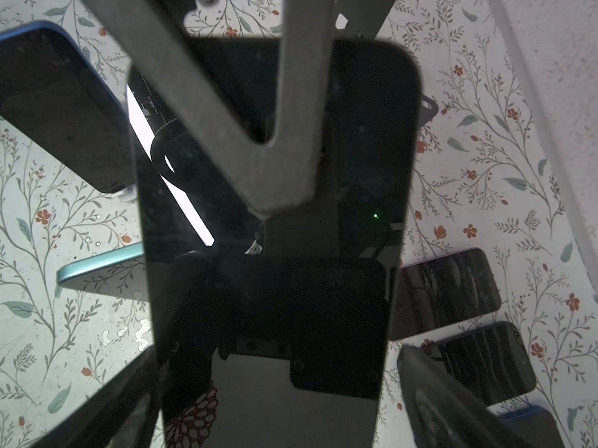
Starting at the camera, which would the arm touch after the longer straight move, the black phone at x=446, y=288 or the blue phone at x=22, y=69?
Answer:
the black phone
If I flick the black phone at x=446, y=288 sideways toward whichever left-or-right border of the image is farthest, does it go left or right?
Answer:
left
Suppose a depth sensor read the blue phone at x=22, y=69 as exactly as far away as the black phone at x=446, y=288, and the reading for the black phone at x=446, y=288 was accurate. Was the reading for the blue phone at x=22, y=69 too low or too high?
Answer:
too high
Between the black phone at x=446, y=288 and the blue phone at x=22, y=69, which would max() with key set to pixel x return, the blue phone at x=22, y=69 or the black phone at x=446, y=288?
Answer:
the black phone
